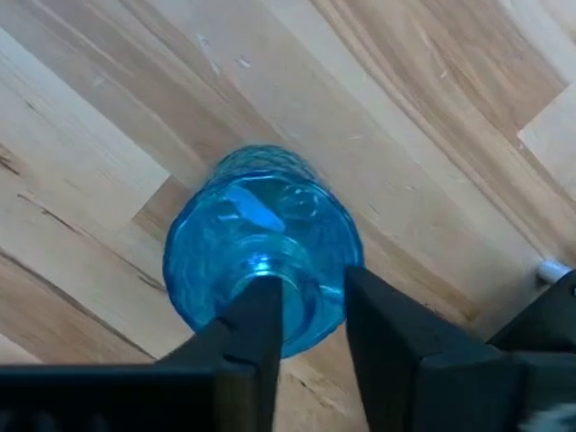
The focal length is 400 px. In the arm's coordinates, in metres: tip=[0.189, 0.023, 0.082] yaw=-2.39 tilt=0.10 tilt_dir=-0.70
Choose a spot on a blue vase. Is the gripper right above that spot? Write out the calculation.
Blue vase: at (245, 224)
Going straight down, the gripper lands at: (314, 278)
Gap right in the image ≈ -0.020 m
Gap up in the image ≈ 0.013 m
Image right, in the arm's axes = (cos(yaw), sin(yaw)) = (cos(-2.39), sin(-2.39)) = (-0.731, -0.683)
Image up, in the arm's axes = (-sin(yaw), cos(yaw)) = (0.683, -0.731)
Move = gap right * image right + gap up * image up = -0.020 * (-0.731, -0.683) + 0.013 * (0.683, -0.731) = (0.023, 0.004) m
Target = tip + move = (0.189, 0.023) + (0.023, 0.004) = (0.212, 0.027) m
Length of the move = sqrt(0.023^2 + 0.004^2) = 0.023 m
Lined up (within 0.02 m)? 0.023 >= 0.02, so no
